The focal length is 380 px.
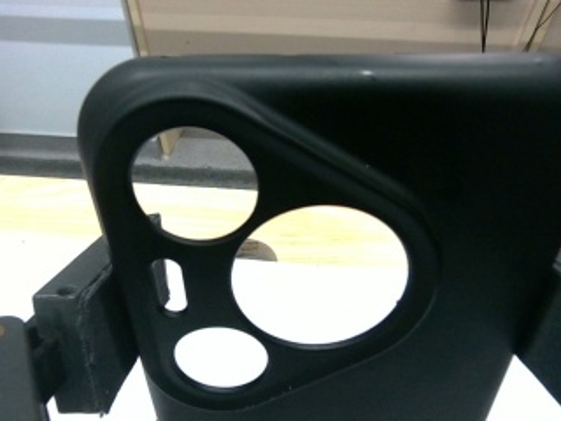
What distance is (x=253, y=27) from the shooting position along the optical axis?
1139mm

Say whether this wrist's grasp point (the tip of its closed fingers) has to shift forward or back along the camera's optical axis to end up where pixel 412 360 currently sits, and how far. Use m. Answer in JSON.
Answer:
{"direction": "back", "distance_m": 0.036}

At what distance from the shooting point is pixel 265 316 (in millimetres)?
217

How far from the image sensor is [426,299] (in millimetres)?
69

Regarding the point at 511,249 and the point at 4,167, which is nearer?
the point at 511,249

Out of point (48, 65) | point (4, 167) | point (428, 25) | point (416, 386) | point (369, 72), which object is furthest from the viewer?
point (4, 167)

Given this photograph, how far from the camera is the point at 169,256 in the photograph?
0.067 meters

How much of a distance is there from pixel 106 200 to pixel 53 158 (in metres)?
1.628

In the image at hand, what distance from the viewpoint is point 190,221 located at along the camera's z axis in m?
0.301

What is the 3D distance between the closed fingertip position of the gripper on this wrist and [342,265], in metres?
0.141

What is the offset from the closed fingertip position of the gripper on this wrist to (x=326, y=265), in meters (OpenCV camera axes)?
(0.020, 0.029, 0.135)

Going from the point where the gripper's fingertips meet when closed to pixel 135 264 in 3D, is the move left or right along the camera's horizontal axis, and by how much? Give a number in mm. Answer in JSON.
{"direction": "left", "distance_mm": 36}

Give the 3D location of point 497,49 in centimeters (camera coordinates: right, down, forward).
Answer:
(63.1, -46.7, 109.4)

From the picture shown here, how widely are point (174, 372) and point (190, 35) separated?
4.147 feet

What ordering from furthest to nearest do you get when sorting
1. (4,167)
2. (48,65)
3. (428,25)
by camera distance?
(4,167) → (48,65) → (428,25)

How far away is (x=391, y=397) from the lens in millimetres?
81

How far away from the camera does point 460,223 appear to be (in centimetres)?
6.3

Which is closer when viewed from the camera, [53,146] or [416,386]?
[416,386]

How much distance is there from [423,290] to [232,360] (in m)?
0.151

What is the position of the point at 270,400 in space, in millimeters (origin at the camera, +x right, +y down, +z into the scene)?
(-2, 41, 83)

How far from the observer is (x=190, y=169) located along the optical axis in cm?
140.9

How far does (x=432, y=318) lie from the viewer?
72 mm

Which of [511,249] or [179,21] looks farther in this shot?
[179,21]

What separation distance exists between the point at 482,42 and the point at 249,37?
682 millimetres

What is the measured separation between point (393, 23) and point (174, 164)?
2.891 feet

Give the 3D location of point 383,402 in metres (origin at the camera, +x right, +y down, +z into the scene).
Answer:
(0.022, 0.042, 0.082)
